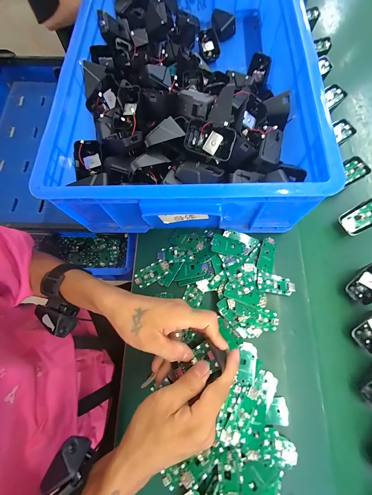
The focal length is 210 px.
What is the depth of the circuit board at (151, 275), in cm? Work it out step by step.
Edges: (135, 283), (169, 264)
Real size ≈ 6.8 cm
Apparent size = sqrt((169 - 135)^2 + (283 - 264)^2) = 39 px
Depth = focal length * real size / apparent size = 210 * 6.8 / 39 = 36.6 cm
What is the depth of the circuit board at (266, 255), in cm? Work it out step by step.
Edges: (270, 237), (263, 271)
Real size ≈ 6.1 cm
Apparent size = sqrt((270 - 263)^2 + (271 - 237)^2) = 35 px
Depth = focal length * real size / apparent size = 210 * 6.1 / 35 = 36.6 cm
